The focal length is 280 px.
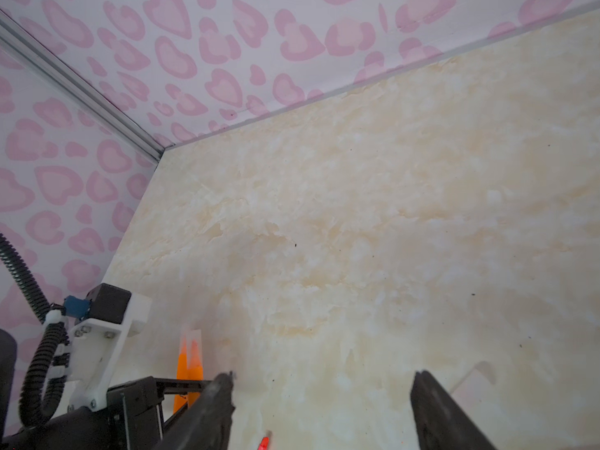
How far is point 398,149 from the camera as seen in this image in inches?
13.33

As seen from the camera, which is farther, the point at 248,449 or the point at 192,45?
the point at 192,45

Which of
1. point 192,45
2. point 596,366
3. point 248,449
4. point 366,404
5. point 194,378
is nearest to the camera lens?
point 596,366

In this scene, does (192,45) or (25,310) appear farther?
(25,310)

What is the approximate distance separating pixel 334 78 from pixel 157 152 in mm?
493

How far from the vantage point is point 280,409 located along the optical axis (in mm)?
268

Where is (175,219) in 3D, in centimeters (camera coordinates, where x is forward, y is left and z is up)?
(52.2, 22.3, 0.9)

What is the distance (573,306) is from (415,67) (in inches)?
13.29

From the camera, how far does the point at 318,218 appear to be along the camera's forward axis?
13.91 inches

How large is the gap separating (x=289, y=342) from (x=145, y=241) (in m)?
0.376

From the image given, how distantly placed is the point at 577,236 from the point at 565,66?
0.190 m

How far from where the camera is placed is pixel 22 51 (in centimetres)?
53.4

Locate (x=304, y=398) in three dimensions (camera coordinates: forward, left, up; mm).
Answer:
(261, -5, -155)

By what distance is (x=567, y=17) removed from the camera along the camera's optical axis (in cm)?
31.6

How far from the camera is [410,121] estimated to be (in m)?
0.349

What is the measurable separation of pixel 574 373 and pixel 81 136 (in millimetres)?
831

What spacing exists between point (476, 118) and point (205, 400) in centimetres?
35.6

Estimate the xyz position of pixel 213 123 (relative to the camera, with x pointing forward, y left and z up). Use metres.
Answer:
(0.628, 0.187, 0.208)

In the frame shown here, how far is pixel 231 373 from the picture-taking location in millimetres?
315

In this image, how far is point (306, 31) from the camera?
1.385 feet

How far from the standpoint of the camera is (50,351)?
0.203 metres

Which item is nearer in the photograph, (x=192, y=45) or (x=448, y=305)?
(x=448, y=305)

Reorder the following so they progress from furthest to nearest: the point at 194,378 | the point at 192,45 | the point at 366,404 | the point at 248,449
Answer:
the point at 192,45 → the point at 194,378 → the point at 248,449 → the point at 366,404
